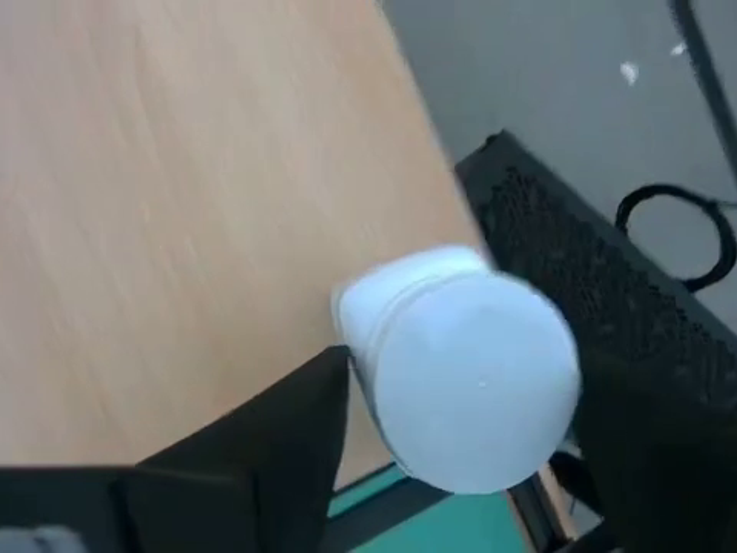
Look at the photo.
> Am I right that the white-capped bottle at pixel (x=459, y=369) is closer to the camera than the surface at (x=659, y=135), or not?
yes
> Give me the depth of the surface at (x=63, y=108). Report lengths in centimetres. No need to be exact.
16 centimetres.
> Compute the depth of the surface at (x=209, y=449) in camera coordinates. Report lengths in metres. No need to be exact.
0.06 metres or so.
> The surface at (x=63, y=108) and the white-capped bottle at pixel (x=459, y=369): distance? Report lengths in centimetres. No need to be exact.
Somewhere around 14 centimetres.
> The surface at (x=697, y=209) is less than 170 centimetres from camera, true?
yes
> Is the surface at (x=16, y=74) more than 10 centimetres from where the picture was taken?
yes
